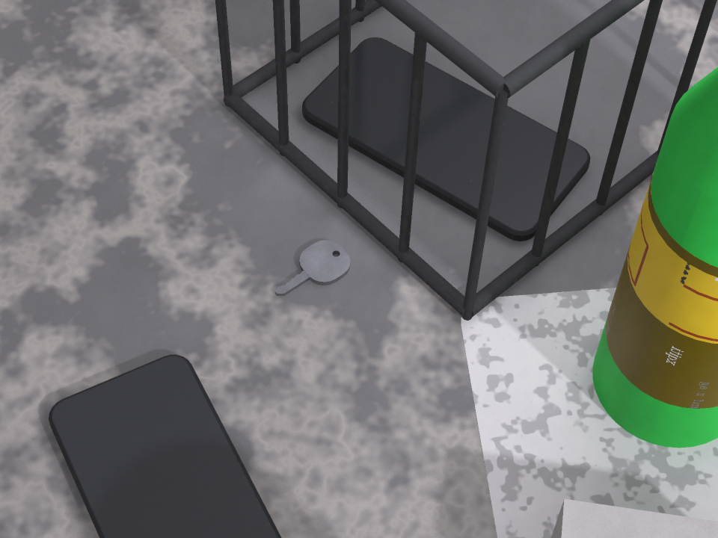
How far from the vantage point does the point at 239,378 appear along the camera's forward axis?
0.684 metres

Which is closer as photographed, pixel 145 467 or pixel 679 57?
pixel 145 467

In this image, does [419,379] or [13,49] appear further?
[13,49]

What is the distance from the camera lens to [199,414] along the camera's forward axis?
663 mm

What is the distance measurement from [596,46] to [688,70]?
0.123 metres

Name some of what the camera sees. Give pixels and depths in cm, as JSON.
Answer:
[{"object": "key", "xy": [319, 266], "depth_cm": 71.9}]

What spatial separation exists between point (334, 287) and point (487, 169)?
14.2cm

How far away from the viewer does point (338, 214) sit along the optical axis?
2.434 feet

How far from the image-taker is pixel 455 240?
2.408 feet

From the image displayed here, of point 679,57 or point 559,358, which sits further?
point 679,57

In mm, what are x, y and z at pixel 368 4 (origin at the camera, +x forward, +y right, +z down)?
(817, 6, -157)

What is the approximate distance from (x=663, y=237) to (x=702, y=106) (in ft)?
0.208

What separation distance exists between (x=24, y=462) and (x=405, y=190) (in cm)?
22.5

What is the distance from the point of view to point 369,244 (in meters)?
0.731

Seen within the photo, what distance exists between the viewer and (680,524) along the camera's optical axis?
592 mm

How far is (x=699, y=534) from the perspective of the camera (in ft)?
1.935

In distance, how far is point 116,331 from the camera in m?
0.698

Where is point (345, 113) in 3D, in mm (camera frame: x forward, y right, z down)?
(680, -6, -76)
